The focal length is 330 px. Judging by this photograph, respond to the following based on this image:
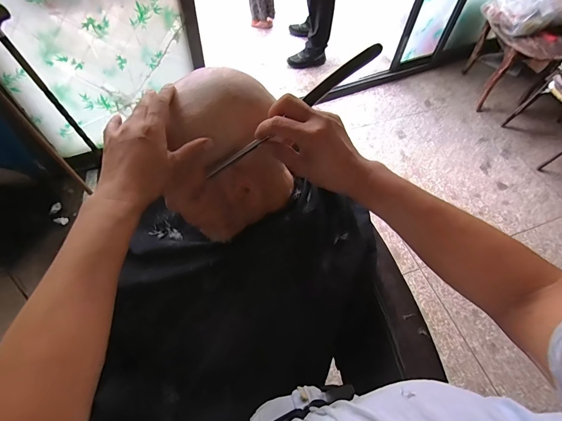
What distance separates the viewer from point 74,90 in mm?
1351

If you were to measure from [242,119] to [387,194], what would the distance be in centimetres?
17.7

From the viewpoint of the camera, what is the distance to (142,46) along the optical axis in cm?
133.9

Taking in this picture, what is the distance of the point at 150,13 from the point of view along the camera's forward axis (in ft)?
4.11

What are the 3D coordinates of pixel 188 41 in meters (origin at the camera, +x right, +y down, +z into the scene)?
(-0.394, -0.723, 1.394)

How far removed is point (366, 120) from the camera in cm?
193.7

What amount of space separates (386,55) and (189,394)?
90.31 inches

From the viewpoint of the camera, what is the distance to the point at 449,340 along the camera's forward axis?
1.29 meters

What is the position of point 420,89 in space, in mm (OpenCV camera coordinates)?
(902, -782, 2115)

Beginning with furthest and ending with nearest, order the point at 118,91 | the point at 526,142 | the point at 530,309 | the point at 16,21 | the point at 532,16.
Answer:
the point at 526,142
the point at 532,16
the point at 118,91
the point at 16,21
the point at 530,309

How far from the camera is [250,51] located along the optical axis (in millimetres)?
2552

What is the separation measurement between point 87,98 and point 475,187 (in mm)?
1923

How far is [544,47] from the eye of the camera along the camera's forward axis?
1722 millimetres

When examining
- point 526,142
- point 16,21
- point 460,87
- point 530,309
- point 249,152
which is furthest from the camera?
point 460,87

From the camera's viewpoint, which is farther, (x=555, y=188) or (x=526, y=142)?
(x=526, y=142)

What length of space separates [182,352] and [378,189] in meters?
0.49

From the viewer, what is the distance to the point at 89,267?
0.26 metres

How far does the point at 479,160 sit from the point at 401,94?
62.6cm

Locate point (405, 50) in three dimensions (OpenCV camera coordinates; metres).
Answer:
(0.810, -1.045, 2.128)

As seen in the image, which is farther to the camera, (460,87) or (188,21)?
(460,87)

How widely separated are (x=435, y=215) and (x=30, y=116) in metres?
1.60

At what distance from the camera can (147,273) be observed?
0.60 meters
